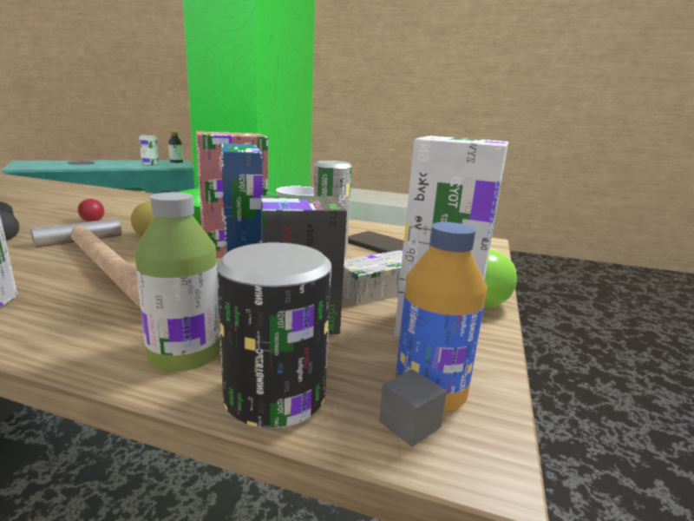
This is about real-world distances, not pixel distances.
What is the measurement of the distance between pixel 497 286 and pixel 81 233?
548mm

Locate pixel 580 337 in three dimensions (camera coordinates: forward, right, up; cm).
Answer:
(209.1, 114.7, -37.7)

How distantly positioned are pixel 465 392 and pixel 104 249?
17.89 inches

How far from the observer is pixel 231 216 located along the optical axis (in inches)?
16.55

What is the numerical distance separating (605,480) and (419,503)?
134.1cm

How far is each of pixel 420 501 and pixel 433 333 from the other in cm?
10.2

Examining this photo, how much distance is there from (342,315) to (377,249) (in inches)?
8.85

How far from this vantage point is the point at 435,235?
290 mm

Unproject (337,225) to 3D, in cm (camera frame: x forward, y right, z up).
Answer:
(37.3, -0.9, 3.1)

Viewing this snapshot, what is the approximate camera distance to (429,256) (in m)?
0.30

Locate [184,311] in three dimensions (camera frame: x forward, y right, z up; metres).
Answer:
(0.325, -0.124, -0.039)

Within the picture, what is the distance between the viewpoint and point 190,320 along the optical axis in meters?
0.33

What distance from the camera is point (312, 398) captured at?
0.29m

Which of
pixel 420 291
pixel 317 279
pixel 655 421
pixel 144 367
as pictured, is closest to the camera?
pixel 317 279

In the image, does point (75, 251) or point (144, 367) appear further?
point (75, 251)

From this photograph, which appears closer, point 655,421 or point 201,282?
point 201,282

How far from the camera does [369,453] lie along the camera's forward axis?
0.27 m

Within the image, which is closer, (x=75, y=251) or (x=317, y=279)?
(x=317, y=279)

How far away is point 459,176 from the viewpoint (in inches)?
13.68

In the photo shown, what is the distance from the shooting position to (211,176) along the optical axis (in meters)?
0.56

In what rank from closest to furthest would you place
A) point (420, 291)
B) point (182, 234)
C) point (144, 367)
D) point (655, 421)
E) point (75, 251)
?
point (420, 291), point (182, 234), point (144, 367), point (75, 251), point (655, 421)

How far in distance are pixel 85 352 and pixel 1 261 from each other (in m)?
0.15

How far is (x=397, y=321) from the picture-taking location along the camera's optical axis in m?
0.41
